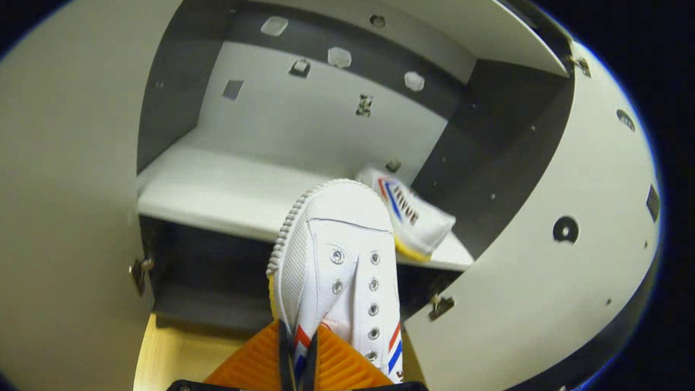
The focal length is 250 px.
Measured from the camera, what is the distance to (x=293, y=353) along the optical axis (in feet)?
0.321

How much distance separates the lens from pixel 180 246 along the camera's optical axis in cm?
34.4

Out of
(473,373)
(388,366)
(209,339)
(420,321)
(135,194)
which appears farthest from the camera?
(420,321)

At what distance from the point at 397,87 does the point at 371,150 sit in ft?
0.486

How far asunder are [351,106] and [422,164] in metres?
0.208

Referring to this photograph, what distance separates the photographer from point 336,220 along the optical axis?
140mm

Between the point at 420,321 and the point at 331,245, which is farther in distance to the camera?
the point at 420,321

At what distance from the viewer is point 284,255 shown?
0.406ft

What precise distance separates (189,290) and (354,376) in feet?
1.082

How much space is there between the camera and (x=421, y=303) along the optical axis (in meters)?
0.427

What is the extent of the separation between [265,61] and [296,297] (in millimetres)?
385

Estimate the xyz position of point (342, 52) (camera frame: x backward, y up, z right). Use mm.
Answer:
(-343, 273, 7)

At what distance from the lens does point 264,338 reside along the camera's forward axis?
9.8 cm

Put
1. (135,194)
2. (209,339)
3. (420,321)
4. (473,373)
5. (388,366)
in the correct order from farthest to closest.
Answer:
(420,321), (209,339), (473,373), (135,194), (388,366)

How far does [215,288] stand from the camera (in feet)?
1.027

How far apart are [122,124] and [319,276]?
0.175 meters

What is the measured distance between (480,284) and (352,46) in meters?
0.482

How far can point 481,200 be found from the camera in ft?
1.272

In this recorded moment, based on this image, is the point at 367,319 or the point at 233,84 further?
the point at 233,84

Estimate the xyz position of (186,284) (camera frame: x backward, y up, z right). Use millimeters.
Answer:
(-290, -154, -244)

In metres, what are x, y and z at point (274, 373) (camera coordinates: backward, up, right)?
(-0.070, -0.082, -0.026)

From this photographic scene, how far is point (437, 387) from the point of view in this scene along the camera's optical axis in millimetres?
291

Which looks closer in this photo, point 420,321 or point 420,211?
point 420,211
